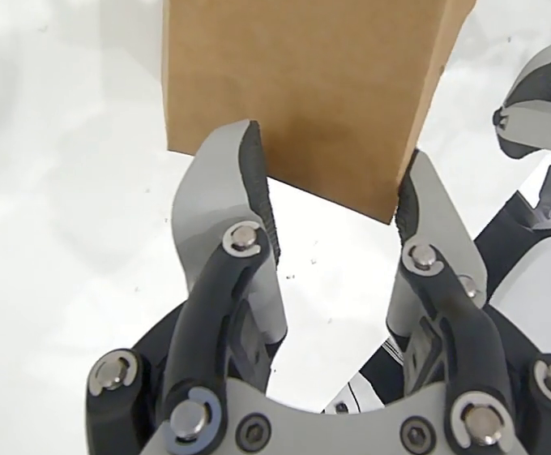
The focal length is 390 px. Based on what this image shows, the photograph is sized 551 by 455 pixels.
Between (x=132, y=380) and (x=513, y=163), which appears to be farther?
(x=513, y=163)

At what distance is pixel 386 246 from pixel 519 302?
0.223m

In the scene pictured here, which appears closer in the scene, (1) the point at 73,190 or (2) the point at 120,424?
(2) the point at 120,424

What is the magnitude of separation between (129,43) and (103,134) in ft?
0.159

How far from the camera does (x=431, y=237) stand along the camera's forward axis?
3.76 inches

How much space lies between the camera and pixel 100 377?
0.252 feet

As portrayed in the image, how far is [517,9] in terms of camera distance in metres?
0.236

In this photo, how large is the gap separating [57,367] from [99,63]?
0.663 feet

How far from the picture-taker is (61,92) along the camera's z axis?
0.188 m

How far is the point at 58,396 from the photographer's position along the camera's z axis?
11.72 inches

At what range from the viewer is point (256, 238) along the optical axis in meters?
0.092

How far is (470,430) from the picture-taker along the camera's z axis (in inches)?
2.30

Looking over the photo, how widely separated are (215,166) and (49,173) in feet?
0.466

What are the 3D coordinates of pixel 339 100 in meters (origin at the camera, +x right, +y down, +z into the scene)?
(0.020, -0.040, 0.119)

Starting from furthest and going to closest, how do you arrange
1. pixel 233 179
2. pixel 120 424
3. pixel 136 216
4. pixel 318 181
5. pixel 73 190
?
pixel 136 216
pixel 73 190
pixel 318 181
pixel 233 179
pixel 120 424

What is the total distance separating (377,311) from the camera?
1.218 ft

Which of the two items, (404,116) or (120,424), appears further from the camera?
(404,116)

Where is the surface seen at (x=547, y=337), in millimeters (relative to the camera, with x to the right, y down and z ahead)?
(286, 120, 390)

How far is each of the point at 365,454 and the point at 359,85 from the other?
9.4 cm

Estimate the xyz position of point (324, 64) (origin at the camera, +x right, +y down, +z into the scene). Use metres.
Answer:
(0.015, -0.051, 0.117)

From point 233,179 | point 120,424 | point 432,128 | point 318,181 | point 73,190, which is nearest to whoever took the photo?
point 120,424

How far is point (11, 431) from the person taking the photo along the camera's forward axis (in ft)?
0.989

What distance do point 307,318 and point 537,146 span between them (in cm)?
23.4
